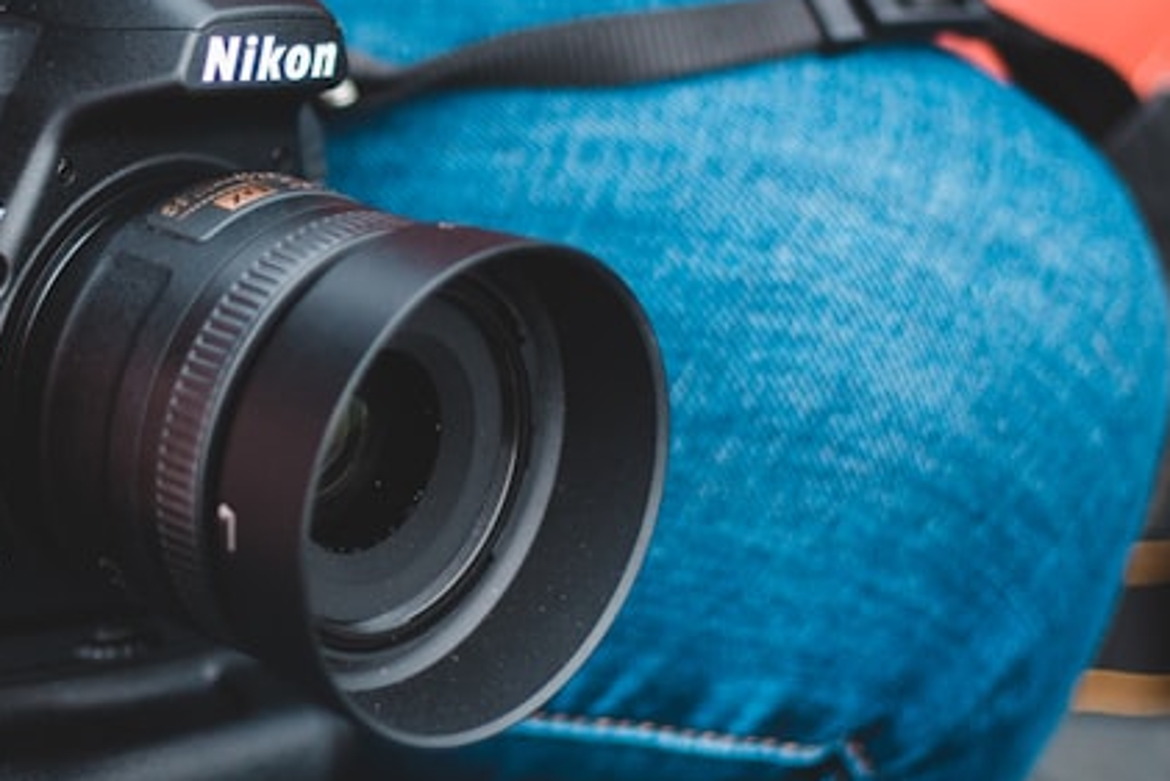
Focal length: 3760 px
The real-world length of the camera lens comes to approximately 100 millimeters.
The real width of the camera lens is roughly 70 millimeters.
The image puts the black dslr camera at a depth of 557 millimeters.
